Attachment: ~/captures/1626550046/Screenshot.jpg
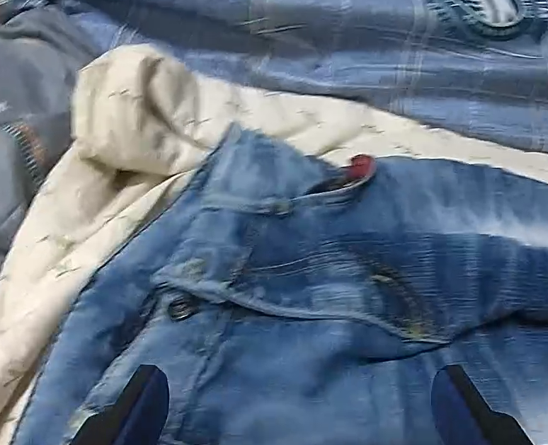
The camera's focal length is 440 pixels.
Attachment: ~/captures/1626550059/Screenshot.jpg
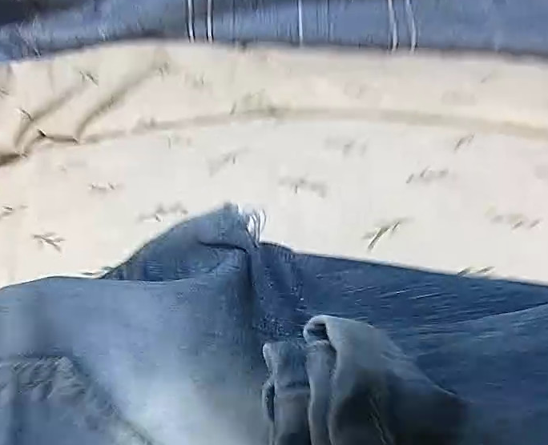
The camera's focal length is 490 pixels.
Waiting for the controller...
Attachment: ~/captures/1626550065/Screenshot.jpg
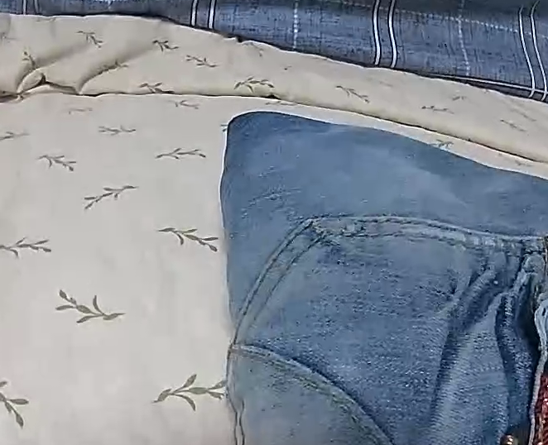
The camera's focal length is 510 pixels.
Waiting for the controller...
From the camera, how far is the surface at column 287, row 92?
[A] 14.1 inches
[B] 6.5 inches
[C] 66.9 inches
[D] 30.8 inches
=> A
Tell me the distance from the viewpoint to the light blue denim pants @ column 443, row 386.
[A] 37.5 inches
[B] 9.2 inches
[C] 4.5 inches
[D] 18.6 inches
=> C
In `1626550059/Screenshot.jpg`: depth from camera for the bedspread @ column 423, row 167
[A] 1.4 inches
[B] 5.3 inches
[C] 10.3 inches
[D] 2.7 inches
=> C
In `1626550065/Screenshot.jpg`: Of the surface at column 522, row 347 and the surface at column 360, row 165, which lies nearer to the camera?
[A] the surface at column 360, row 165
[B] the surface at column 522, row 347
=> B
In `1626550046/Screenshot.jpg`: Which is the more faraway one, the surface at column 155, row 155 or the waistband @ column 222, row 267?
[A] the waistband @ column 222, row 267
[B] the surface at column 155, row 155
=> B
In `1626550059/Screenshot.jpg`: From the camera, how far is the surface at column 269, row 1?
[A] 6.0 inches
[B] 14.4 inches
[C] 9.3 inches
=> B
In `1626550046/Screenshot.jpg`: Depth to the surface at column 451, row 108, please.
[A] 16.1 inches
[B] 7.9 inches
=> A
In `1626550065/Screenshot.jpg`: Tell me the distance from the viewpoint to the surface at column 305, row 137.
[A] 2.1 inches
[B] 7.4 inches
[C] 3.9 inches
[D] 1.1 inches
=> B
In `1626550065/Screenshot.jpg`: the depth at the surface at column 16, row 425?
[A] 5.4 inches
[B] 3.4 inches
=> A
